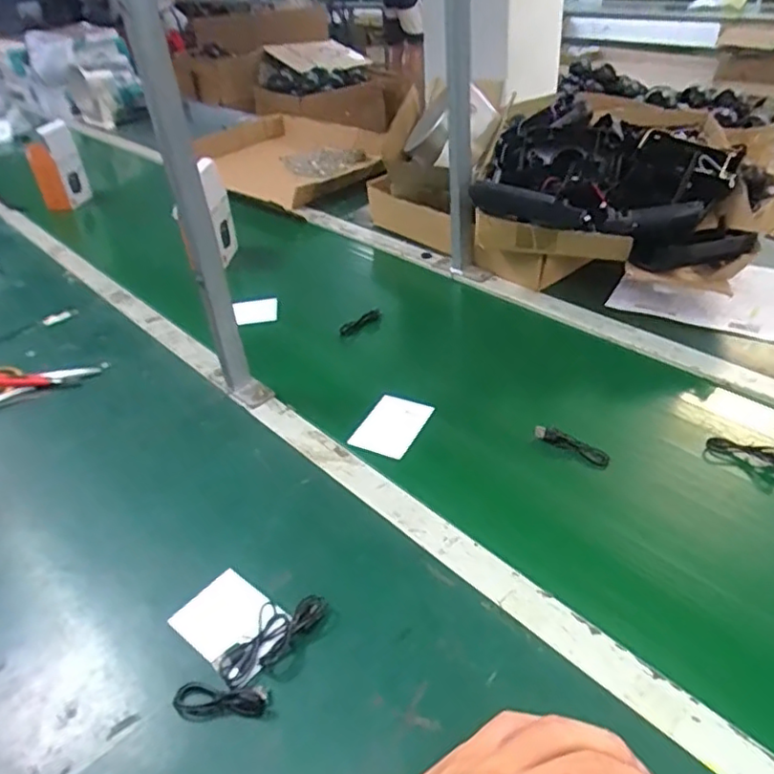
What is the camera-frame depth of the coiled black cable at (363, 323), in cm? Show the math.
Edges: (339, 334), (381, 312)
Real span across the view ≈ 7.2 cm
Span in the image = sqrt((381 - 339)^2 + (334 - 312)^2) = 47 px
Focal length ≈ 620 px
Distance = focal length * real span / span in the image = 620 * 7.2 / 47 = 95.0 cm
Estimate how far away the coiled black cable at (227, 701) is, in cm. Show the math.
Edges: (172, 701), (270, 701)
Real span across the view ≈ 7.7 cm
Span in the image = 270 - 172 = 98 px
Distance = focal length * real span / span in the image = 620 * 7.7 / 98 = 48.7 cm
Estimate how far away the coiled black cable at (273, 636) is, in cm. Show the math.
Edges: (226, 685), (322, 597)
Real span across the view ≈ 11.1 cm
Span in the image = sqrt((322 - 226)^2 + (685 - 597)^2) = 130 px
Distance = focal length * real span / span in the image = 620 * 11.1 / 130 = 52.9 cm
